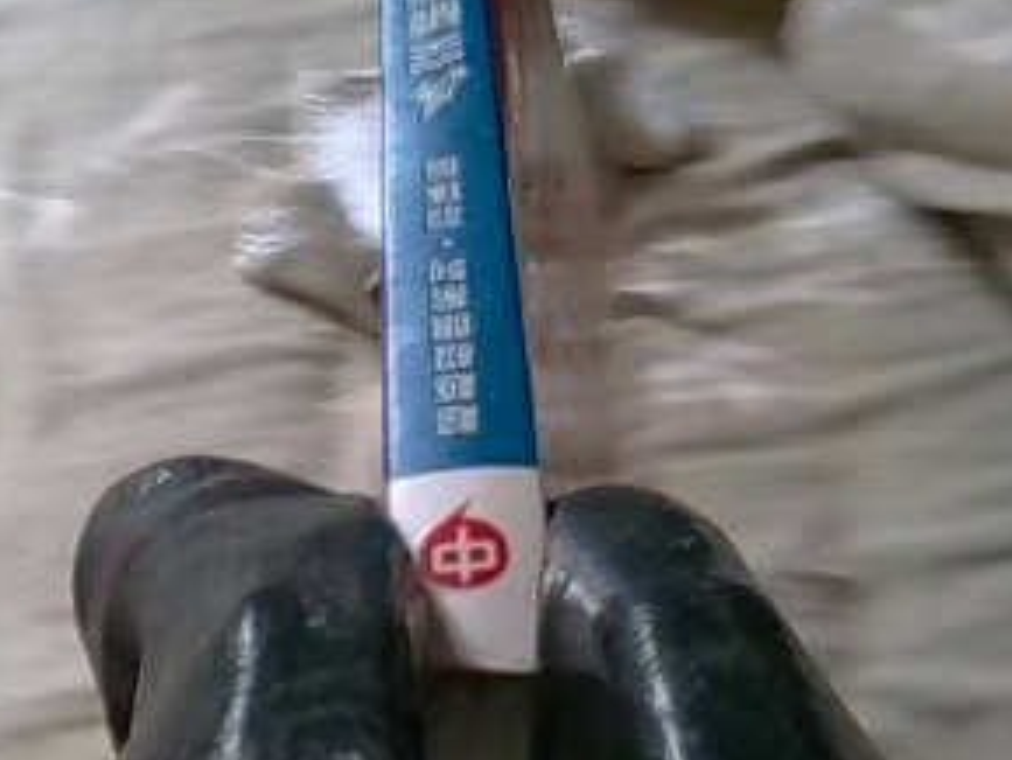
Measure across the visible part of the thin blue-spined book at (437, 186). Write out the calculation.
True size ≈ 1.2 cm
Edge pixels: (385, 187), (532, 186)
Size in the image = √((532 - 385)² + (187 - 186)²) = 147 px
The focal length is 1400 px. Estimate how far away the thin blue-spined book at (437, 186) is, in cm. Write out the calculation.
Distance = focal length · true size / size in the image = 1400 · 1.2 / 147 = 11.4 cm
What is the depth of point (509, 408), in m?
0.10
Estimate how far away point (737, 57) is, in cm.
60.8
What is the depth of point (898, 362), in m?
0.49
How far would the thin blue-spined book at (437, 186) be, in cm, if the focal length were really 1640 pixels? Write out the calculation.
Distance = focal length · true size / size in the image = 1640 · 1.2 / 147 = 13.4 cm
